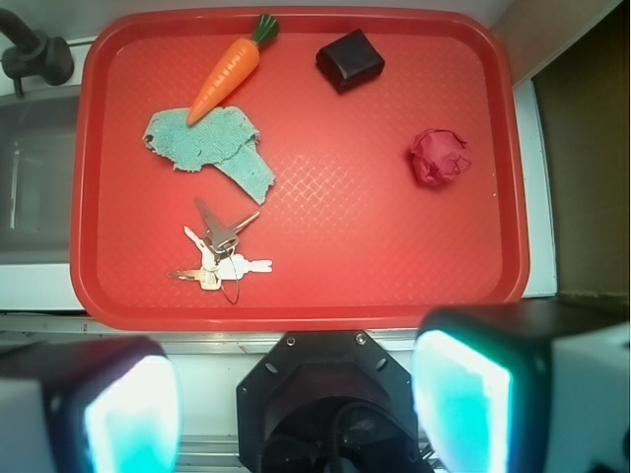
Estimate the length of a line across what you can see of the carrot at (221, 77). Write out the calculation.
Physical size ≈ 11.5 cm
Opposite edges: (190, 109), (277, 23)
Apparent size = sqrt((277 - 190)^2 + (109 - 23)^2) = 122 px
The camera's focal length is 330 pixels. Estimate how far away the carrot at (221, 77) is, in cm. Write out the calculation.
Distance = focal length * physical size / apparent size = 330 * 11.5 / 122 = 31.1 cm
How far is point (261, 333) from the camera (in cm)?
28.6
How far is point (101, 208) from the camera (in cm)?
29.2
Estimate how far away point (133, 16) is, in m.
0.296
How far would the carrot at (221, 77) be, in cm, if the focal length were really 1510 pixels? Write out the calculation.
Distance = focal length * physical size / apparent size = 1510 * 11.5 / 122 = 142.3 cm
